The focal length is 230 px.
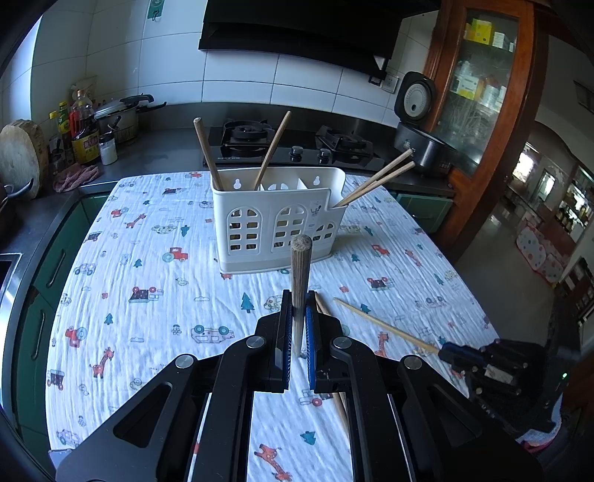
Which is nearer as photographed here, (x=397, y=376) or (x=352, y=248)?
(x=397, y=376)

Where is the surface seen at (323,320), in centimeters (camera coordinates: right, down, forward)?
(1.0, 3.4, 9.2)

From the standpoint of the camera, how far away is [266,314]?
0.986 ft

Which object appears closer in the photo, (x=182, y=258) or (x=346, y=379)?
(x=346, y=379)

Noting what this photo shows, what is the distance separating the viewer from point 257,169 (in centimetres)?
30.3

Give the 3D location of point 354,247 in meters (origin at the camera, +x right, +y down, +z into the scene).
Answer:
(0.107, 0.016, 0.439)

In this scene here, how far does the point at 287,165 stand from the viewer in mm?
714

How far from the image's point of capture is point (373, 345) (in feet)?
0.941

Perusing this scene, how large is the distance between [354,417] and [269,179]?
31.3cm

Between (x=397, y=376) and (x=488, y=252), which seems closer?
(x=397, y=376)

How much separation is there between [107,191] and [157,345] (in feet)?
1.844

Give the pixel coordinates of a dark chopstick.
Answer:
(300, 274)

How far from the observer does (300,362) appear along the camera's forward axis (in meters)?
0.256

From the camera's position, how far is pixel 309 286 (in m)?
0.348

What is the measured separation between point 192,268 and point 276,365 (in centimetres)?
30.9

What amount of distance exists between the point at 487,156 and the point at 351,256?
0.959 meters

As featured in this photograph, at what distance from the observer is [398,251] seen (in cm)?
45.7

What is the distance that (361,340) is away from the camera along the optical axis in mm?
291
